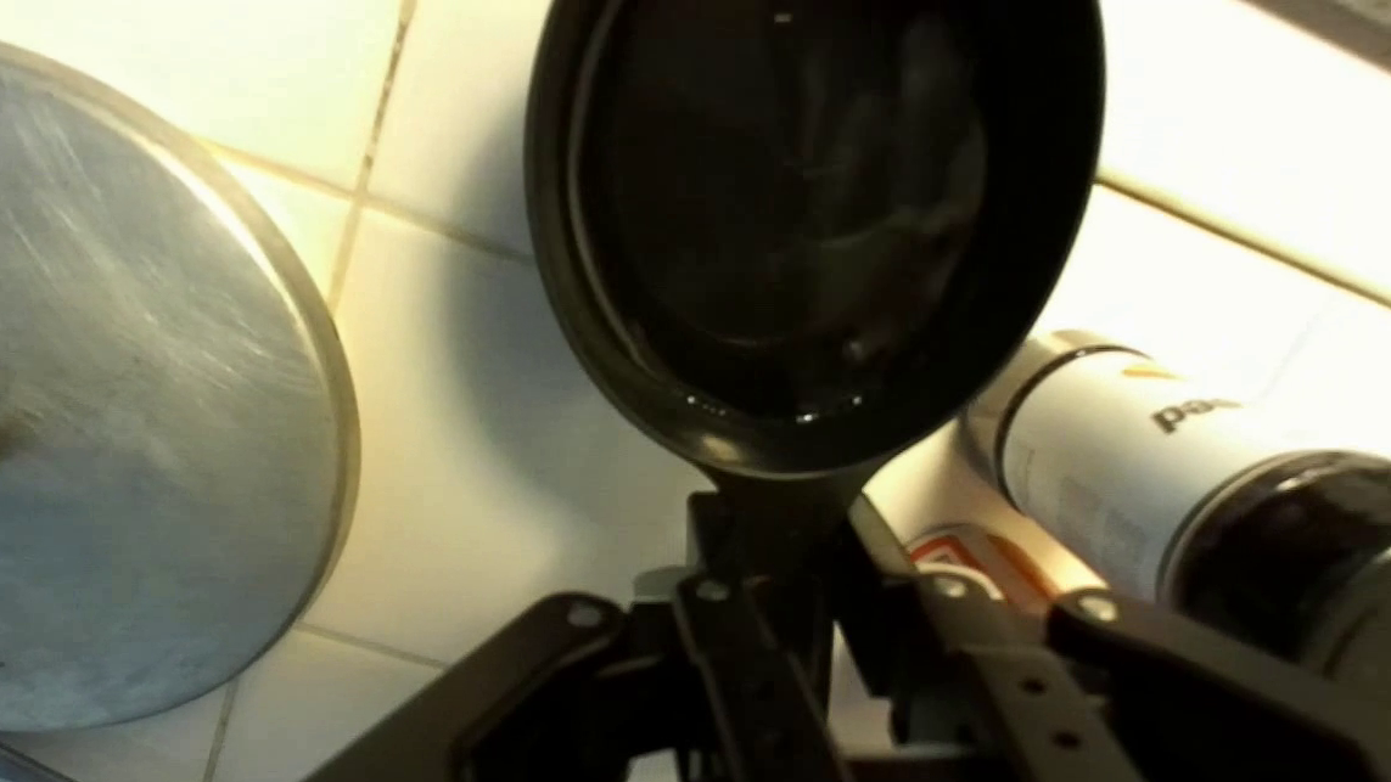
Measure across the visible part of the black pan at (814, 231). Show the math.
Actual size ≈ 8.8 cm
Edge pixels: (532, 240), (1073, 240)
Apparent size = 1073 − 532 = 541 px
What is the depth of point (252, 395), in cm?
18.5
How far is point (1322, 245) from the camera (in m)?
0.221
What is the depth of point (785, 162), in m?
0.163
